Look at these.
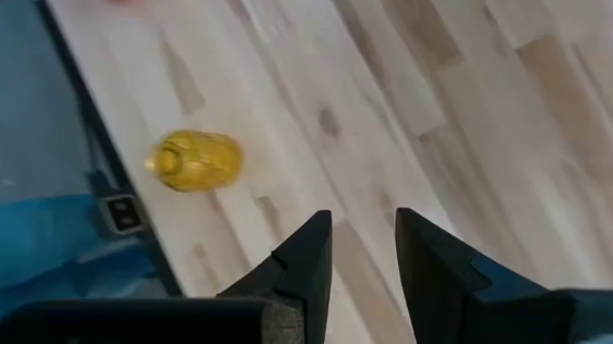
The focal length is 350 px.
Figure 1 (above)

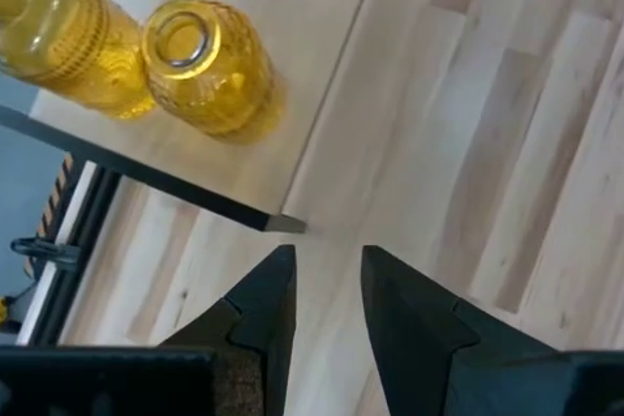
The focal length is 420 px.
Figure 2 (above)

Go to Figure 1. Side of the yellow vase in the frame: left.
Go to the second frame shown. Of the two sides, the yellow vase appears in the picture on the left.
